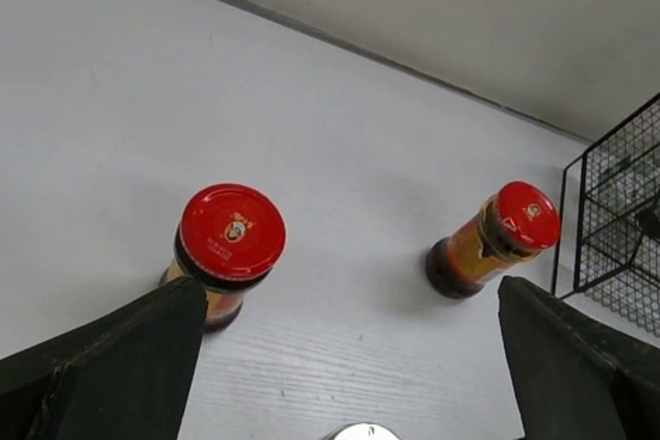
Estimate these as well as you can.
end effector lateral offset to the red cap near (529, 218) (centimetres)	right: 14.0
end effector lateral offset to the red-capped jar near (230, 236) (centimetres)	left: 8.1
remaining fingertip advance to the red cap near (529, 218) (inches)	8.6
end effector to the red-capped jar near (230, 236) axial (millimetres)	127
